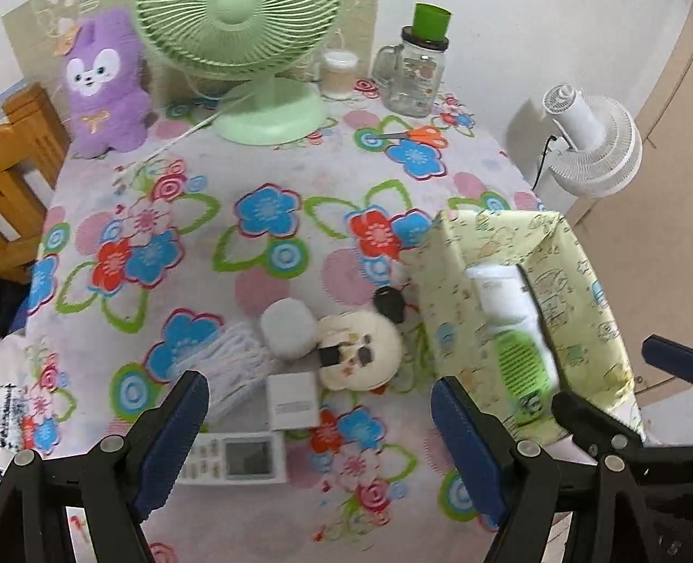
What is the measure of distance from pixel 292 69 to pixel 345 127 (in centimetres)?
16.8

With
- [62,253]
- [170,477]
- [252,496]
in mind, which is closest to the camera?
[170,477]

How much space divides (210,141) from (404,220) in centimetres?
29.0

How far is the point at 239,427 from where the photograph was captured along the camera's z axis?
0.26 meters

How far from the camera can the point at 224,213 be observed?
1.182 ft

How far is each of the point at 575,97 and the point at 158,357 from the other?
84.4 centimetres

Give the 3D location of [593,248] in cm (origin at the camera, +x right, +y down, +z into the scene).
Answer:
(106.0, -14.0, 114.9)

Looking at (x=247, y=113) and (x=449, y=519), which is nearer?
(x=449, y=519)

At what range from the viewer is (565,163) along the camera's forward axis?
65.7cm

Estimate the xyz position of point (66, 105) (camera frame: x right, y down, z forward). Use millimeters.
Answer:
(-460, -302, 359)

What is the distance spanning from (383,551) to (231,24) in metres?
0.49

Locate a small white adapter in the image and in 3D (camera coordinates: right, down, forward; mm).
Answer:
(293, 400), at (-40, 94, 252)

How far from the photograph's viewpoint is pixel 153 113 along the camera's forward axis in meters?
0.45

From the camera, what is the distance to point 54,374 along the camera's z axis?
0.791 feet

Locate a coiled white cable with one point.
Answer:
(226, 364)

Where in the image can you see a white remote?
(232, 457)

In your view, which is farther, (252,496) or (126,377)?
(126,377)

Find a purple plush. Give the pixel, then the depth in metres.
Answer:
[106, 84], 0.307 metres

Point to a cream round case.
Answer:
[361, 350]

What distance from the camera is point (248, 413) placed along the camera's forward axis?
10.38 inches

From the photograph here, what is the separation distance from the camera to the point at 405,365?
302 millimetres

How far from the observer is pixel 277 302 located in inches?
11.70

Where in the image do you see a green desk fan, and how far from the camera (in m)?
[240,29], 0.239 m
